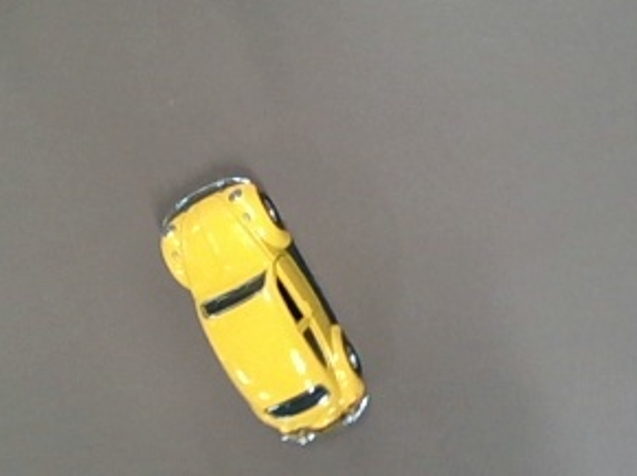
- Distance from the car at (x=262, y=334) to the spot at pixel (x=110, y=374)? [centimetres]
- ~9.0 centimetres
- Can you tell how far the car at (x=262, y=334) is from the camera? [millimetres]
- Estimated at 318 millimetres.
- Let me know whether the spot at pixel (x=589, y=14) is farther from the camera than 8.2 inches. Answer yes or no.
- yes
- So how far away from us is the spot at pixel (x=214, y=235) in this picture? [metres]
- About 0.324 metres from the camera.
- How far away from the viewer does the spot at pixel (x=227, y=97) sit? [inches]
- The spot at pixel (x=227, y=97) sits about 13.3 inches away.
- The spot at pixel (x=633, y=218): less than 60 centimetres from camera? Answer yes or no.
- yes
